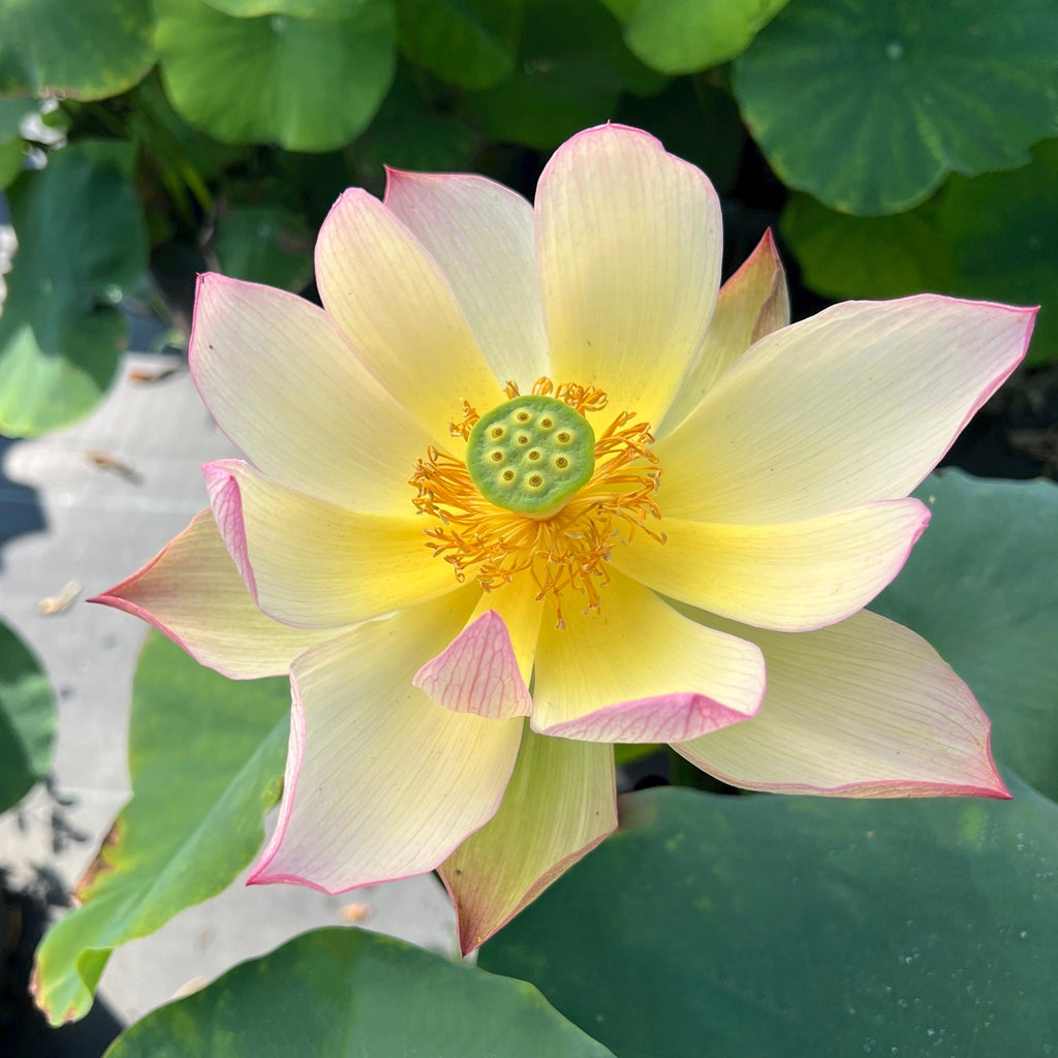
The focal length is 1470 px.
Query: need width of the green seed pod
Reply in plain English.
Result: To fit around the green seed pod, the fingers should spread 3 cm.
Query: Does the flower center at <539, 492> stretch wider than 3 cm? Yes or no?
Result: yes
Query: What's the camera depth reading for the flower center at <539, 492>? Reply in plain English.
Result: The camera is separated from the flower center at <539, 492> by 32 cm.
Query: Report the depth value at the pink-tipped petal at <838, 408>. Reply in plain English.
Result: From where the picture was taken, the pink-tipped petal at <838, 408> is about 30 cm away.
